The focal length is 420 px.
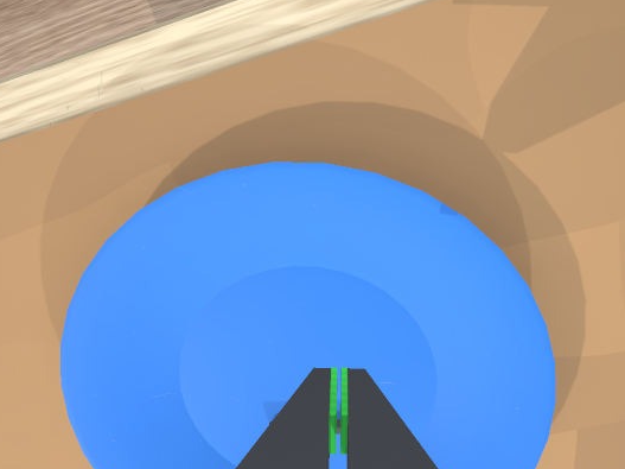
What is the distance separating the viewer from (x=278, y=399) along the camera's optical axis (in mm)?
197

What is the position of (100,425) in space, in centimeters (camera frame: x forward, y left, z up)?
(19.4, 9.6, -8.7)

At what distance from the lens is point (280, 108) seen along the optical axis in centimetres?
16.5

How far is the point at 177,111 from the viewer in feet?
0.556

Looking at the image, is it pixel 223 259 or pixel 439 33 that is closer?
pixel 439 33

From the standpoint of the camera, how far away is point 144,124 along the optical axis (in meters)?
0.172

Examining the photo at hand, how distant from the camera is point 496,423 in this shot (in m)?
0.178

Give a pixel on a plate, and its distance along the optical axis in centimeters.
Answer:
(285, 305), 18.3 centimeters

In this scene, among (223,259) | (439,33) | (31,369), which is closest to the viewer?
(439,33)

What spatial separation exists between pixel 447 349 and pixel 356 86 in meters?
0.116

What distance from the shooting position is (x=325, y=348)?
187mm

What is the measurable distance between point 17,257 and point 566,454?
0.272 m

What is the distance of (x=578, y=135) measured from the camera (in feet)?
0.514

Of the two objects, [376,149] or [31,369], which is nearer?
[376,149]

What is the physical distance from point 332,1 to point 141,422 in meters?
0.198

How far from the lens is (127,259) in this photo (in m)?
0.169

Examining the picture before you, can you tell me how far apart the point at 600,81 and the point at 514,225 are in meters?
0.060

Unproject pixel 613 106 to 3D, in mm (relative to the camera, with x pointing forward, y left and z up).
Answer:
(153, -112, 48)
